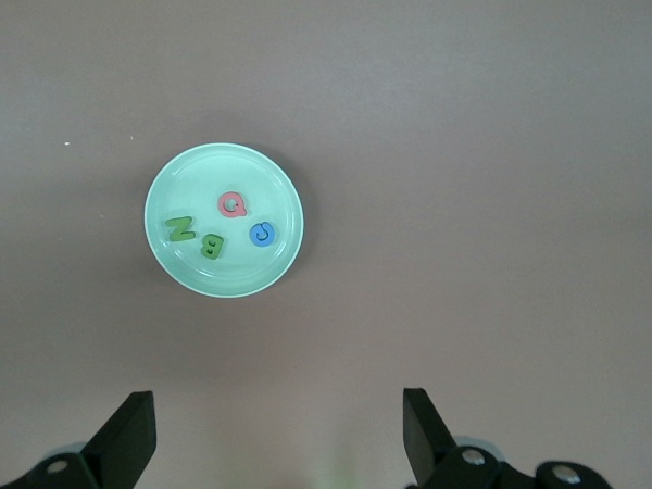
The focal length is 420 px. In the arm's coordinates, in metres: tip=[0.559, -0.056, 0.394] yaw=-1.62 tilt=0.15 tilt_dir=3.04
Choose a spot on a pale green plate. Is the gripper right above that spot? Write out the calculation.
Pale green plate: pixel (175, 177)
Going straight down, the gripper lands at: (297, 213)
Error right in the image ≈ -0.151 m
Error up in the image ≈ 0.047 m
Image right, in the arm's axes = (cos(yaw), sin(yaw)) = (cos(-1.62), sin(-1.62)) = (-0.049, -0.999)
Image up, in the arm's axes = (-sin(yaw), cos(yaw)) = (0.999, -0.049)
Move = error right × image right + error up × image up = -0.151 × (-0.049, -0.999) + 0.047 × (0.999, -0.049) = (0.054, 0.149) m
New position = tip + move = (0.559, -0.056) + (0.054, 0.149) = (0.613, 0.093) m
Distance to move = √(0.054² + 0.149²) = 0.158 m
Lined up (within 0.02 m)? 0.158 ≥ 0.02, so no
